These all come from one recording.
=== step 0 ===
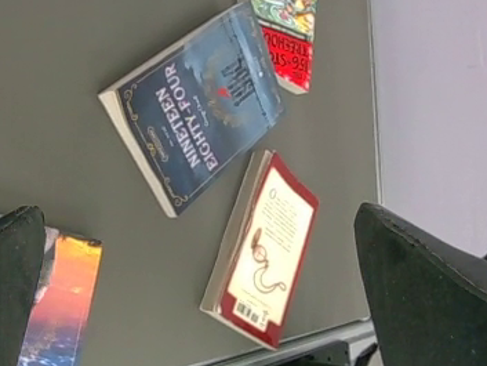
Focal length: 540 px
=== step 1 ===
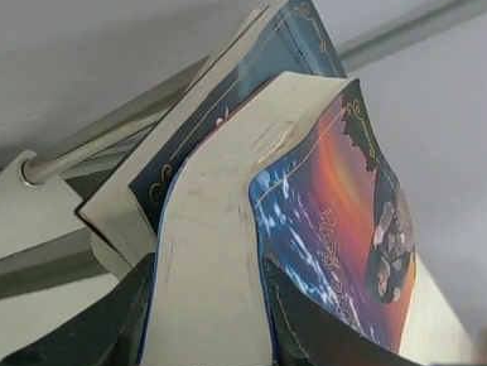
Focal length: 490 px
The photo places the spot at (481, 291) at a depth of 56.8cm.
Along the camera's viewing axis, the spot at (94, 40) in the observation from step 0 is 48.8cm out.
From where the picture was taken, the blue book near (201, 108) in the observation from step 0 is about 55.8cm away.
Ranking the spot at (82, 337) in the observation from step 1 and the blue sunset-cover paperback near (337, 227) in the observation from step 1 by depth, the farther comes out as the blue sunset-cover paperback near (337, 227) in the observation from step 1.
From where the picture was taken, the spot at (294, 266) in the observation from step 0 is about 67.5cm away.
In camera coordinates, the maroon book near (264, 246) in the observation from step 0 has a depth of 62.9cm.
